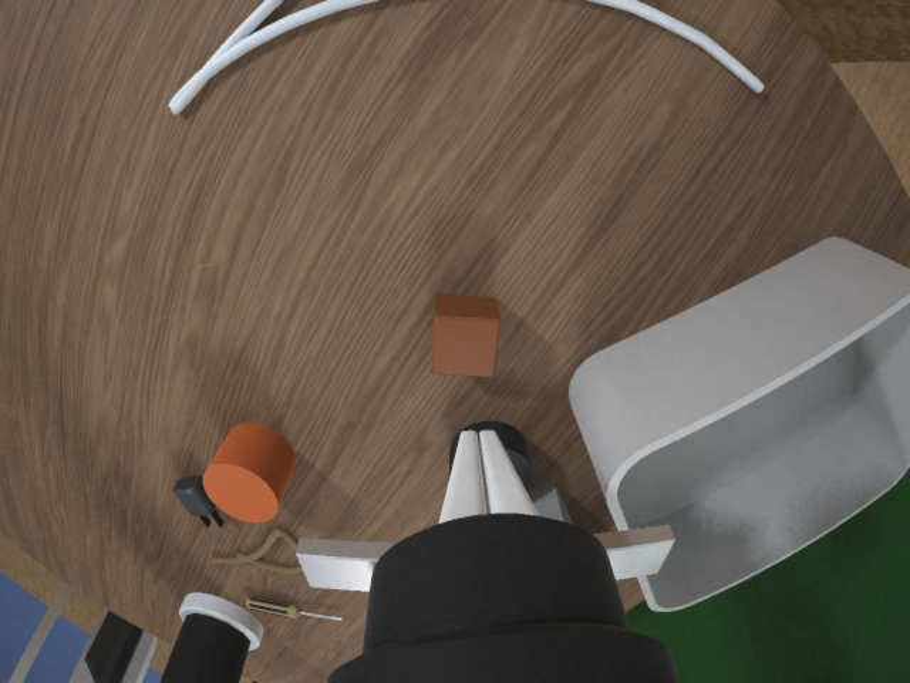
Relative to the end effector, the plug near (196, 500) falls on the left.
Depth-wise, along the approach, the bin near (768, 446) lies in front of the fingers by 0.07 m.
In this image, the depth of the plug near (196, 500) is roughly 0.26 m.
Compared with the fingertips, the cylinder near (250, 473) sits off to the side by 0.12 m to the left.
